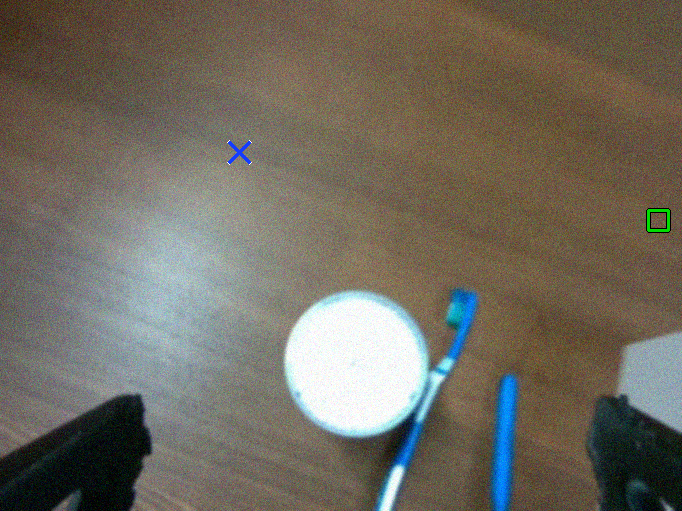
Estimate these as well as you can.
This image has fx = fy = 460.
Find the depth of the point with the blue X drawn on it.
0.396 metres
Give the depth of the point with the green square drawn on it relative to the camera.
0.392 metres
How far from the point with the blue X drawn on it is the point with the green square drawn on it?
0.374 metres
